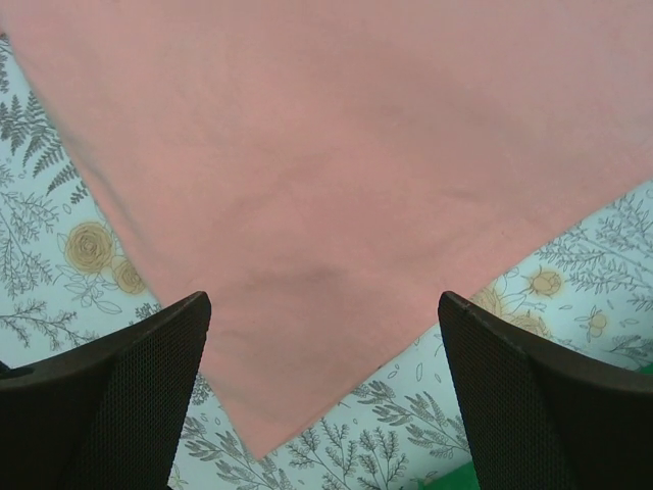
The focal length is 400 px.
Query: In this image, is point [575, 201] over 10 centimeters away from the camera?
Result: yes
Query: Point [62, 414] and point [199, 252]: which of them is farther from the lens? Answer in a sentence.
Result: For point [62, 414] versus point [199, 252], the deeper object is point [199, 252].
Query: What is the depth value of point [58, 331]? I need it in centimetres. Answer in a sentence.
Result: From where the picture was taken, point [58, 331] is about 30.6 centimeters away.
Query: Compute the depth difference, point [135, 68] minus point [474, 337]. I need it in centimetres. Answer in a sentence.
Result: In this image, point [135, 68] is behind point [474, 337] by roughly 19.5 centimeters.
